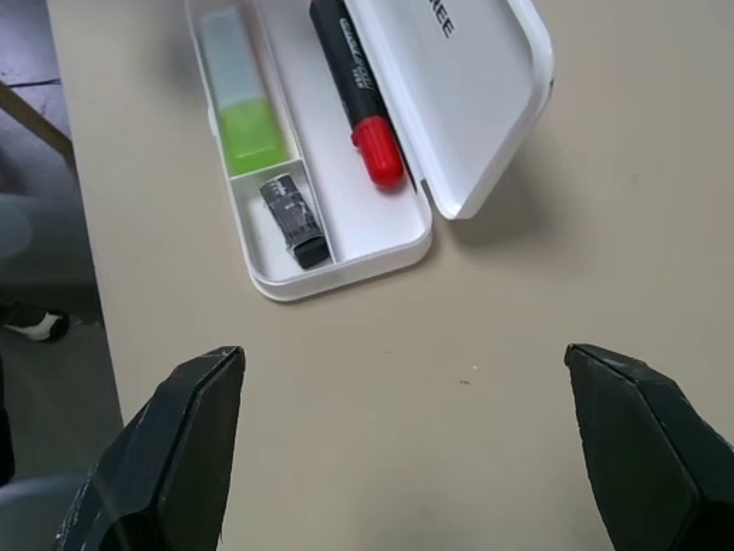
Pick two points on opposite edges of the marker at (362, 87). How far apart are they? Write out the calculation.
Actual span ~ 1.8 cm
Endpoints: (340, 95), (375, 84)
Span in pixels = sqrt((375 - 340)**2 + (95 - 84)**2) = 37 px
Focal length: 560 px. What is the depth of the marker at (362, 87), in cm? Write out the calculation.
Distance from the camera = focal length * actual span / span in pixels = 560 * 1.8 / 37 = 27.2 cm
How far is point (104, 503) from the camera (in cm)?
7.6
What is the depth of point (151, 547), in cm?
7.8
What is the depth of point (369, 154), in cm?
26.5
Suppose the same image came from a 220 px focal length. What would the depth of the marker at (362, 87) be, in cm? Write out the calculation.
Distance from the camera = focal length * actual span / span in pixels = 220 * 1.8 / 37 = 10.7 cm
